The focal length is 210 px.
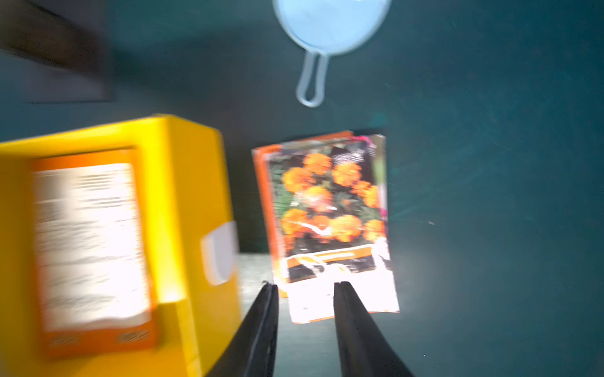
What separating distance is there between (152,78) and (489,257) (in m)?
0.43

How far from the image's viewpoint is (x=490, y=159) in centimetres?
21.5

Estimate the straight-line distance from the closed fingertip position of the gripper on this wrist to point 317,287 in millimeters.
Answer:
159

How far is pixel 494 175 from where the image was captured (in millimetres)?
215

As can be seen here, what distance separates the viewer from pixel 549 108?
20.4 cm

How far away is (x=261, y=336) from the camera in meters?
0.07

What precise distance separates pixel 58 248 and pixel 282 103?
0.25 metres

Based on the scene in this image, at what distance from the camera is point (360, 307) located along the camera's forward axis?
0.251ft

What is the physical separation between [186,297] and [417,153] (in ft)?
0.77

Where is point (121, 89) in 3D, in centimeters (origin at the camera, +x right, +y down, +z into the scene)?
(-23.3, -11.1, 27.4)

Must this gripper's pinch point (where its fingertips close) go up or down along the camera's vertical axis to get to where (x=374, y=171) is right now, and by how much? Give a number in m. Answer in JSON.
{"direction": "up", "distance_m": 0.061}

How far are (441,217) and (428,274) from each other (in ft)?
0.20

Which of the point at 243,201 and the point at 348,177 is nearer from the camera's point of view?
the point at 348,177

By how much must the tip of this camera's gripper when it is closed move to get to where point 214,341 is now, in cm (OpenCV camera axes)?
(-6.7, 5.5, 5.6)

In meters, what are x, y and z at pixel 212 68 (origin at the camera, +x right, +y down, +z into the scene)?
(-0.107, -0.125, 0.254)

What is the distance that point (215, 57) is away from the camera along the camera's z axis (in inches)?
9.92

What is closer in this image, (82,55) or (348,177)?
(348,177)

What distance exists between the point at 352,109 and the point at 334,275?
0.17 meters

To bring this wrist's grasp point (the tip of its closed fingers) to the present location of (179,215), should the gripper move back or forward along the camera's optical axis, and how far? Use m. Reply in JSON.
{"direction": "forward", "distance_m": 0.035}

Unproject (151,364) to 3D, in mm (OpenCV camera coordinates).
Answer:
(-130, 149, 183)

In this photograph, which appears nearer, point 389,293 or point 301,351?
point 389,293

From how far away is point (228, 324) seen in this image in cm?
16.9

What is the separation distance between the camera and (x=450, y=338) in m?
0.23

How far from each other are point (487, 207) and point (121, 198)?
1.160 feet

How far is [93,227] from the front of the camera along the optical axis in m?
0.19
